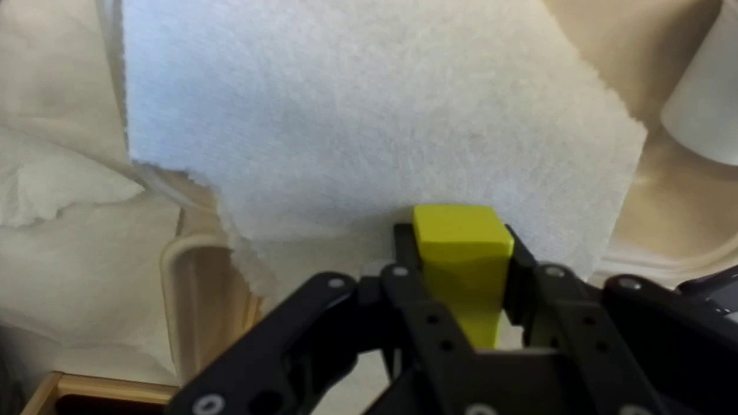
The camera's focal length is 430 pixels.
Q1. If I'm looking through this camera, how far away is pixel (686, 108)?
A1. Roughly 15.6 centimetres

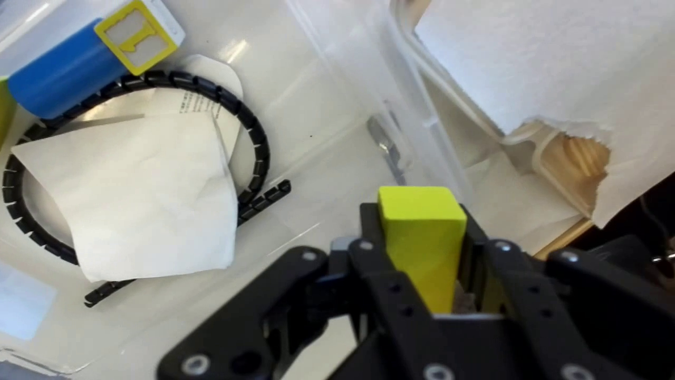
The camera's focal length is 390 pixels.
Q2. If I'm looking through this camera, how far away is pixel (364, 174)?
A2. Roughly 32.5 centimetres

